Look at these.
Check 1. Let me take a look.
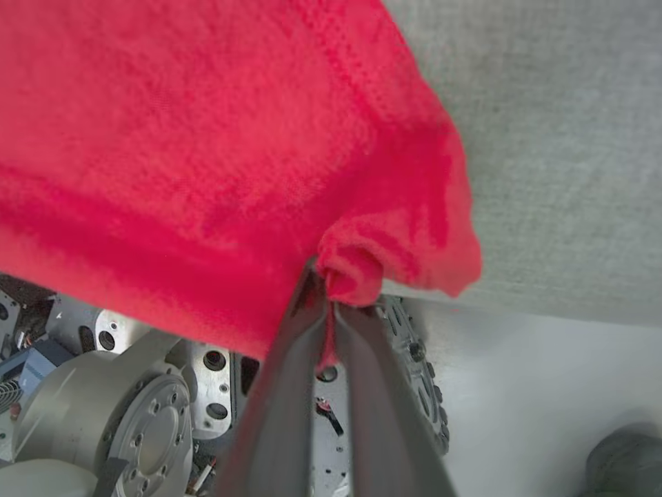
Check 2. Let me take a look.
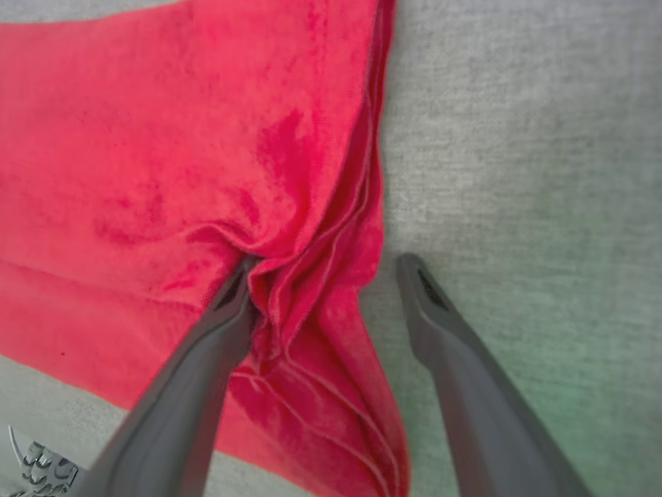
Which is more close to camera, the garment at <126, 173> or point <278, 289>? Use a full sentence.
From the camera's viewpoint, the closer of the garment at <126, 173> and point <278, 289> is point <278, 289>.
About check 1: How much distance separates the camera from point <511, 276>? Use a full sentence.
The depth of point <511, 276> is 0.106 meters.
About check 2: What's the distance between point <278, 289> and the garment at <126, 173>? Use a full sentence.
The distance from point <278, 289> to the garment at <126, 173> is 0.072 meters.
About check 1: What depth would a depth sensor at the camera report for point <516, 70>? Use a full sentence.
Point <516, 70> sits 0.080 meters from the camera.
